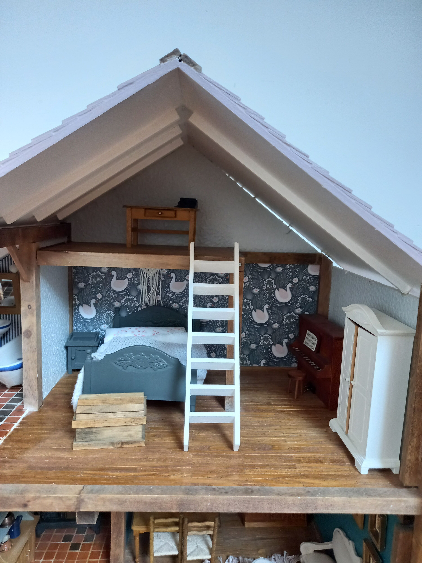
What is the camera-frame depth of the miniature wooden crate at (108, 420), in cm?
48.6
